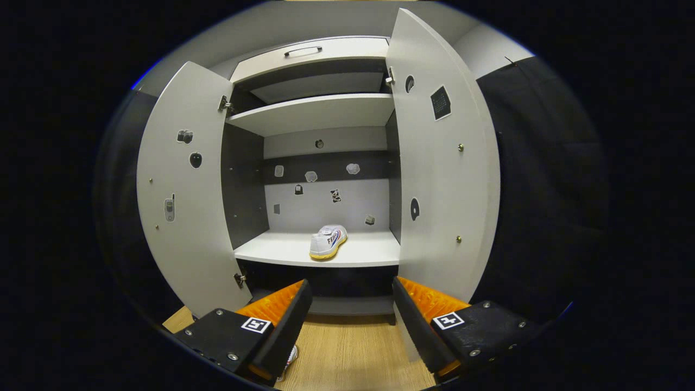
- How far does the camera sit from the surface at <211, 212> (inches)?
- approximately 5.5 in
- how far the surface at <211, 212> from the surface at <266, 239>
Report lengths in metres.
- approximately 0.105 m
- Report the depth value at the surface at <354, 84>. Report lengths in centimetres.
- approximately 20.5 cm
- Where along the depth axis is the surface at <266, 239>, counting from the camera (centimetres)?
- approximately 22.9 cm
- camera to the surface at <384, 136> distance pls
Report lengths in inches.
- approximately 9.9 in
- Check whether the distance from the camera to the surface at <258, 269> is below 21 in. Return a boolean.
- true
